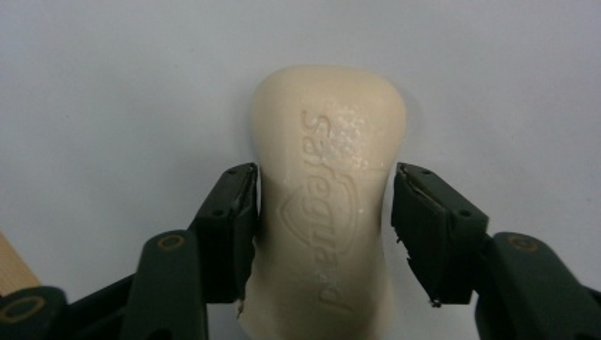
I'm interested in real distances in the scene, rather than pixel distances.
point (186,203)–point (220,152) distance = 0.024 metres
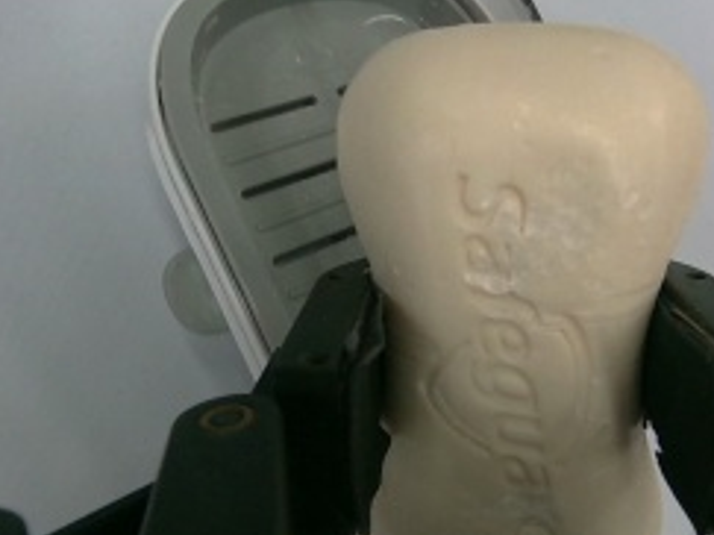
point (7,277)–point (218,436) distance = 0.141 metres
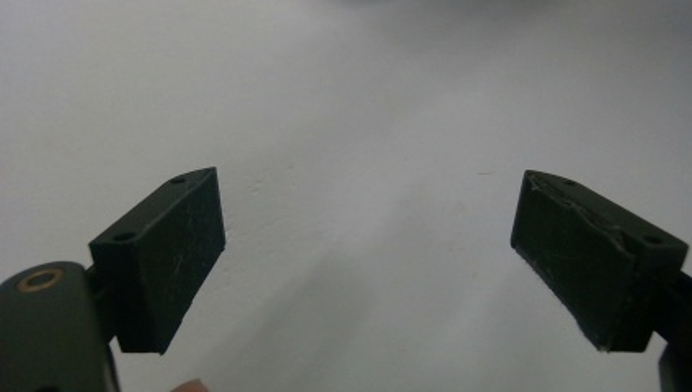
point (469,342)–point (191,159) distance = 0.147 metres
